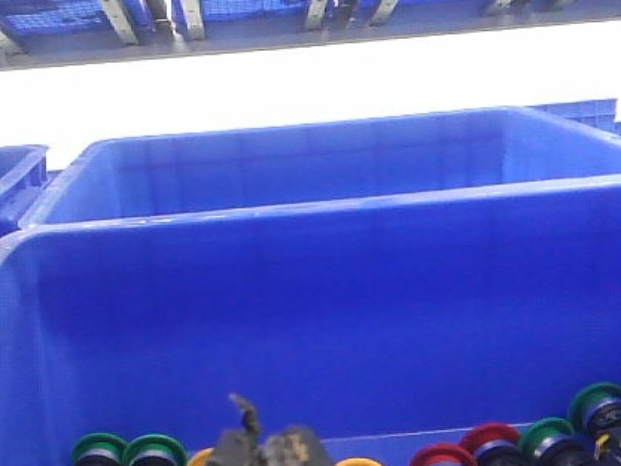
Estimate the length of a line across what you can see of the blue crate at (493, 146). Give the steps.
Actual span ≈ 42.5 cm
Edges: (49, 184), (616, 137)
Span in pixels = √((616 − 49)² + (184 − 137)²) = 569 px
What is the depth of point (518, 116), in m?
0.70
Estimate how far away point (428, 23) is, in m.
1.97
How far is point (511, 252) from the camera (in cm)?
43.5
